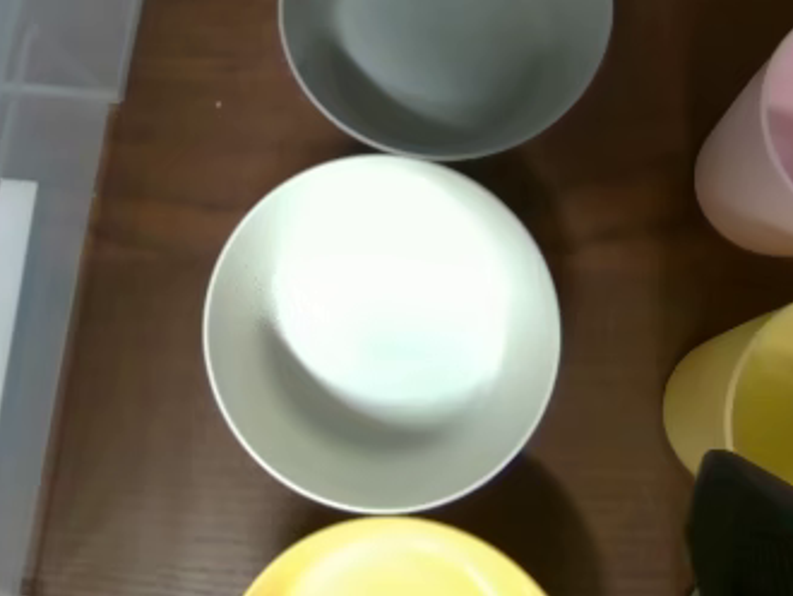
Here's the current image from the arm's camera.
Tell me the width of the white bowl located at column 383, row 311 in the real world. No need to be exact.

0.12 metres

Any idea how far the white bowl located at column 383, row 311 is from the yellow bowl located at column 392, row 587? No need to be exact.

0.10 metres

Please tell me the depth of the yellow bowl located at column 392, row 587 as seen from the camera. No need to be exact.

0.29 metres

